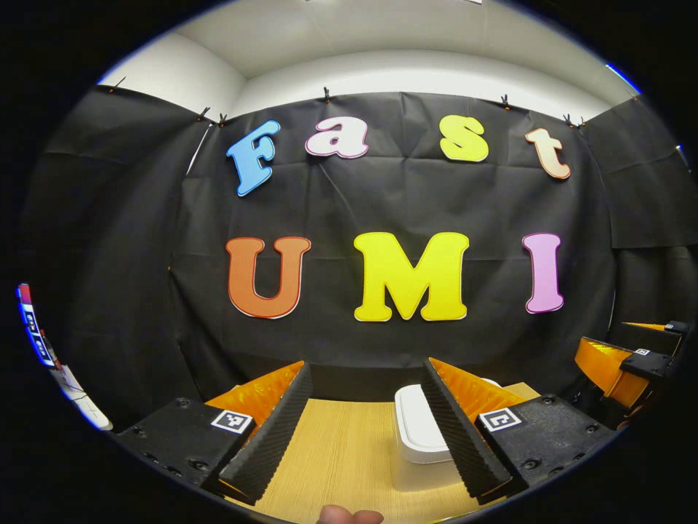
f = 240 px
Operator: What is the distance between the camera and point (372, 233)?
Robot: 0.646 m
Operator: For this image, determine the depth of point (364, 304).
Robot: 0.636 m
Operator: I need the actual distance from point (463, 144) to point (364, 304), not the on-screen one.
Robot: 0.700 m
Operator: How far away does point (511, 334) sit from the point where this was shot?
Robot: 0.570 m
